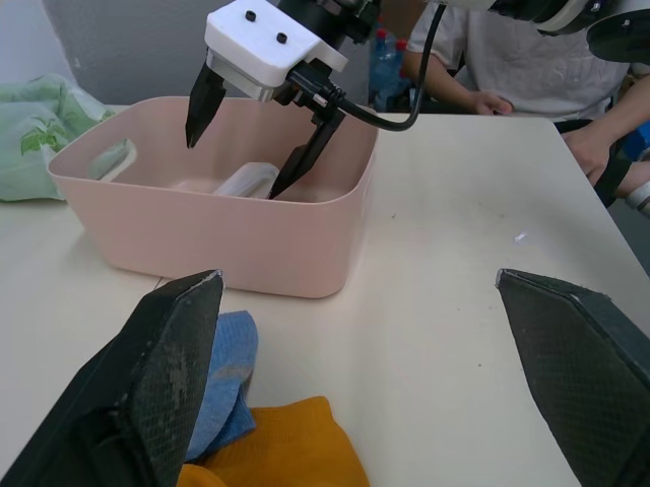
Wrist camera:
### Please report the distance between the lens and pixel <520, 335>. (Unit: millimetres) A rough figure will do. Just the number.
89

### How far into the scene is pixel <157, 442>, counting from the camera, in millimetres? A rough figure will do. Just the number.
61

### Next: pixel <247, 305> or pixel <389, 244>, which is closer to the camera?
pixel <247, 305>

### Distance of pixel <627, 404> from the lens, in millimetres? A rough figure will do. Just the number.
59

